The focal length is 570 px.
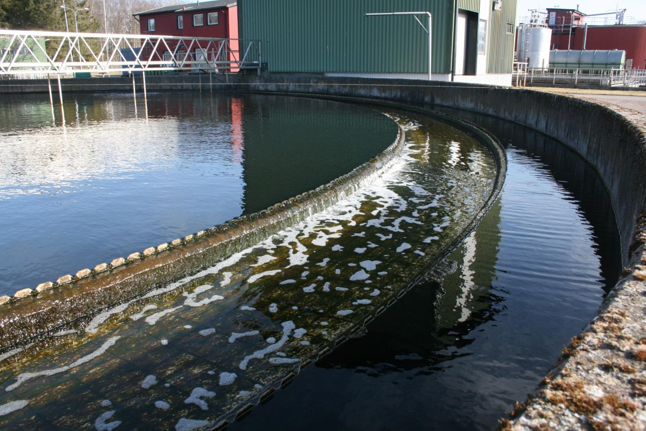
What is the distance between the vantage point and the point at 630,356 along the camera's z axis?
286cm

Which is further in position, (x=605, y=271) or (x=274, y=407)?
(x=605, y=271)

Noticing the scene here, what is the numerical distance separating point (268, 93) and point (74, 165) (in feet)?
63.1

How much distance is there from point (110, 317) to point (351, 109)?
1802 cm

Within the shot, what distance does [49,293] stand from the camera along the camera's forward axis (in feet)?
17.6

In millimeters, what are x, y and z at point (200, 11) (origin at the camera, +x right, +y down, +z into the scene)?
(-8902, -14846, 41594)

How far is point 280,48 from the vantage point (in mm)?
31922

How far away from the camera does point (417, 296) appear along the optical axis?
6027 mm

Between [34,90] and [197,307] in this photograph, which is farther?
[34,90]

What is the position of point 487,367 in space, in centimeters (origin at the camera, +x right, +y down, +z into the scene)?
(133, 123, 463)

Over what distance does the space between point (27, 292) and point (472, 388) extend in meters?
4.05

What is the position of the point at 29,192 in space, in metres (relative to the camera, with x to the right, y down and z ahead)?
(-5.13, -0.39, 9.97)

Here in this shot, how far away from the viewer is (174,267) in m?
6.48

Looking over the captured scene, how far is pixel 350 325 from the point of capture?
17.9 ft

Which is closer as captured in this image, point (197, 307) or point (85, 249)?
point (197, 307)

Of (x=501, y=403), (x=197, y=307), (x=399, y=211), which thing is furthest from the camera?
(x=399, y=211)

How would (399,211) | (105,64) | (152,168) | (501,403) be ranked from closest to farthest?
(501,403)
(399,211)
(152,168)
(105,64)

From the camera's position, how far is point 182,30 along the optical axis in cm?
4303

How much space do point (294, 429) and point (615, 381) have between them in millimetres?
2167

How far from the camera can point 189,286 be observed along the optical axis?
641cm

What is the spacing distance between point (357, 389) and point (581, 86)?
2794 centimetres

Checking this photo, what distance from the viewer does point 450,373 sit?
15.0ft

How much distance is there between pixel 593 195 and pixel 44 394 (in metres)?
8.82
